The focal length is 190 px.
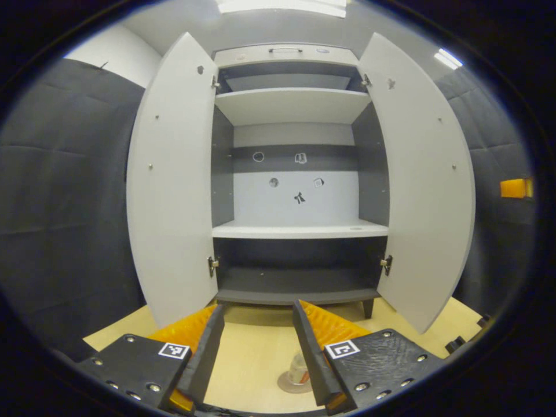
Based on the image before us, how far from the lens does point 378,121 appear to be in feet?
1.441

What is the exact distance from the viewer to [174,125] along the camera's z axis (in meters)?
0.281

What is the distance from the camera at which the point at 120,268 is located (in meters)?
0.675

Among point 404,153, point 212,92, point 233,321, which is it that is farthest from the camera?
point 233,321

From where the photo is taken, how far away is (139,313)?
0.415m

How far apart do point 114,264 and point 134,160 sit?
89.2cm

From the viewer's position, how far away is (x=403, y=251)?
35.5 cm

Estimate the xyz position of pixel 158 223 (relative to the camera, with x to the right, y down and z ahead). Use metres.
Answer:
(-0.192, 0.027, 0.255)

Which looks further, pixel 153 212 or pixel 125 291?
pixel 125 291

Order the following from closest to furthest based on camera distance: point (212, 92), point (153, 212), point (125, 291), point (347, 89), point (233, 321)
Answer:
point (153, 212), point (212, 92), point (233, 321), point (347, 89), point (125, 291)

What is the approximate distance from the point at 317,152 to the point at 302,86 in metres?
0.339

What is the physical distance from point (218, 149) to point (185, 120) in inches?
9.09

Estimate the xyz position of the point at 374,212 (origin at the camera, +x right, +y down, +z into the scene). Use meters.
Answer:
(0.321, 0.015, 0.555)

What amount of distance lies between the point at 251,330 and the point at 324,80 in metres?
1.039

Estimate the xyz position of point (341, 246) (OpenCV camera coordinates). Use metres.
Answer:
(0.256, 0.167, 0.688)

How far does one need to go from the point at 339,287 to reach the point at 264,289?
230 millimetres

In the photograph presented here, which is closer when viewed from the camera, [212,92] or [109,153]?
[212,92]

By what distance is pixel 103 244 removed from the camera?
60.2cm

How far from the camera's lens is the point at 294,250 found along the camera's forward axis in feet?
2.278

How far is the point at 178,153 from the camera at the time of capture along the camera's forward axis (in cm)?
30.9

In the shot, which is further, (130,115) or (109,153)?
(130,115)

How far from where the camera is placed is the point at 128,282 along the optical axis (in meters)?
0.701

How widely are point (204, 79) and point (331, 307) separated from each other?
0.918 meters
